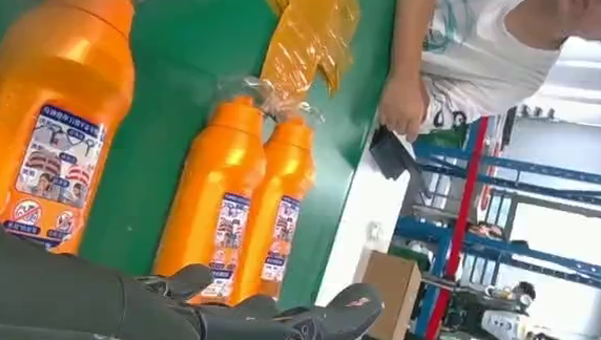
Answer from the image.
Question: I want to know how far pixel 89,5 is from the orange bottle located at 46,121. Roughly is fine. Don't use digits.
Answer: Seven centimetres.

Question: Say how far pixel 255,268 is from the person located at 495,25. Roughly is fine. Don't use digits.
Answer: Seventy-nine centimetres.

